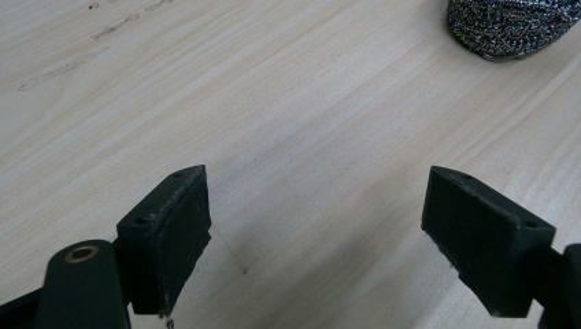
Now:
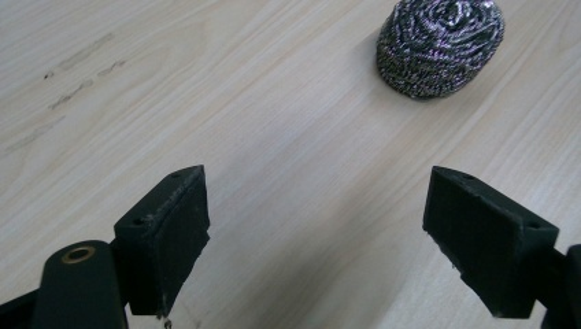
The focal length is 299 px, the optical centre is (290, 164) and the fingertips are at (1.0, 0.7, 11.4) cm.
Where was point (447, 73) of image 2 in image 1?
[538, 23]
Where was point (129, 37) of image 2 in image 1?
out of view
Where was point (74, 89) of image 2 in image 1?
[120, 22]
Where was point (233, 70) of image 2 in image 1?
[289, 16]
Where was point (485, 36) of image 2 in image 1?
out of view
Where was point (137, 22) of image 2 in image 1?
out of view
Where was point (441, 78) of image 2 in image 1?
[529, 30]
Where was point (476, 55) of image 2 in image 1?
[575, 3]
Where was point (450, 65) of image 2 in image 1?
[544, 12]
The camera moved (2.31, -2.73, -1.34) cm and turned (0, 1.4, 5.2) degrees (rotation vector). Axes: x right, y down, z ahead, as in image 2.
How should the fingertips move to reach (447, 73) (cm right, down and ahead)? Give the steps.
Match in image 1: (538, 23)
Lens distortion: small
Without the rotation = (538, 23) rotated by (0, -1.4, -5.2) degrees = (513, 5)
Disparity in y = 5 - 73 = -68 px
Pixels from centre = 5 - 164 = -159 px
Depth = (focal length * move down - pixels from centre * move ahead) / disparity = (299 * (-2.73) - (-159) * (-1.34)) / (-68) = (-816.27 - 213.06) / (-68) = -1029.33 / (-68) = 15.1 cm
Right of the camera = (x - centre x) * depth / focal length = (447 - 290) * 15.1 / 299 = 7.9 cm
Down from the camera = (y - centre y) * depth / focal length = (73 - 164) * 15.1 / 299 = -4.6 cm
Offset = (right, down, depth) - fingertips = (7.9, -4.6, 15.1) - (1.0, 0.7, 11.4) = (6.9, -5.3, 3.7) cm
Would closing now pinch that exact spot? no
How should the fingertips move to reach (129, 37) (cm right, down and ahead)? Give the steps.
Match in image 1: out of view, so can't triangulate
Estimated depth ~ 19.8 cm
Right of the camera ~ -10.8 cm
Down from the camera ~ -8.5 cm
Offset = (right, down, depth) - fingertips = (-10.8, -8.5, 19.8) - (1.0, 0.7, 11.4) = (-11.8, -9.2, 8.4) cm
Would closing now pinch that exact spot? no
